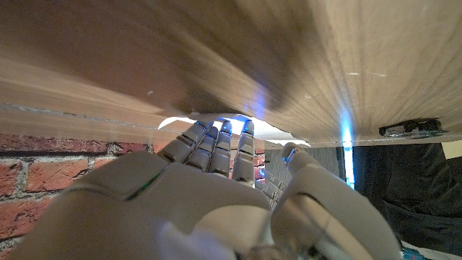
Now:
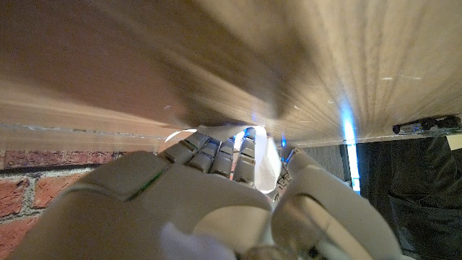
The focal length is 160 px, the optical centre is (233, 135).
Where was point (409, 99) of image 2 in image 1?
[384, 97]
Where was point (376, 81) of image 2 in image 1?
[344, 75]
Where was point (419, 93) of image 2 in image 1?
[391, 92]
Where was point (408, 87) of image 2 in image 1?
[377, 84]
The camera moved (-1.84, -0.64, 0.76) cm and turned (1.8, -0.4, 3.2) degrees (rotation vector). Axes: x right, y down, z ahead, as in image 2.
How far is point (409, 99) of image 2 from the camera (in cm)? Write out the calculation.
Match in image 1: (384, 97)
Lens distortion: small
Without the rotation = (384, 97) rotated by (-1.8, 0.4, -3.2) degrees = (383, 94)
Shift in x = 383 - 409 = -26 px
Pixels from centre = 383 - 233 = 150 px
Depth = (focal length * move right - pixels from centre * move ahead) / shift = (160 * (-1.84) - 150 * 0.76) / (-26) = (-294.4 - 114) / (-26) = -408.4 / (-26) = 15.7 cm
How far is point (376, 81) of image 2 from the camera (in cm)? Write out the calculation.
Match in image 1: (344, 75)
Lens distortion: small, but non-square pixels can throw off triangulation
Depth ≈ 10.8 cm
